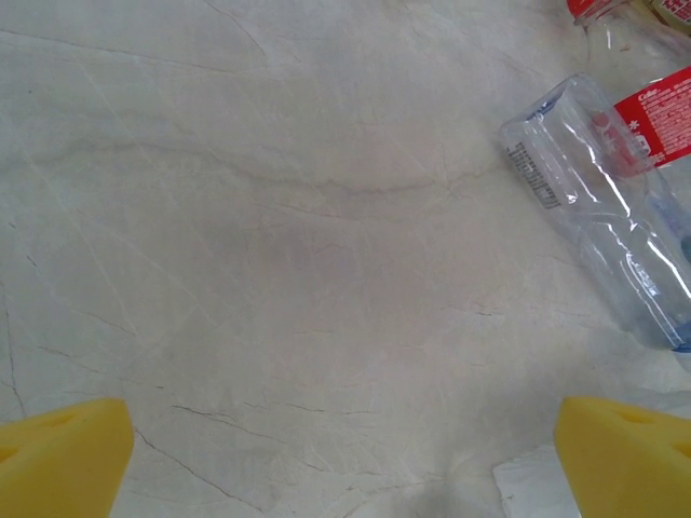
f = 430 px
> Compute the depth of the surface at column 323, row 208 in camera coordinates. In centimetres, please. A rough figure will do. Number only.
21
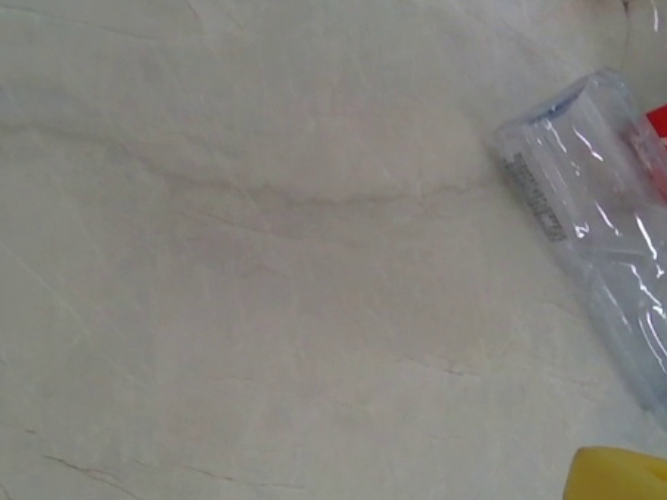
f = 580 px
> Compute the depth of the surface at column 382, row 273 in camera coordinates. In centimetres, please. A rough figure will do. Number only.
24
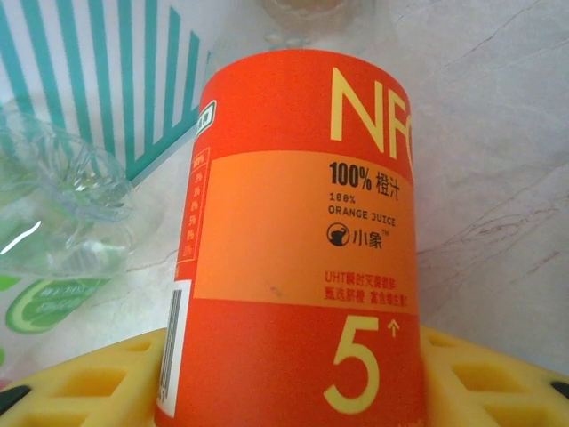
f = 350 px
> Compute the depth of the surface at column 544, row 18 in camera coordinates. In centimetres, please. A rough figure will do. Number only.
11
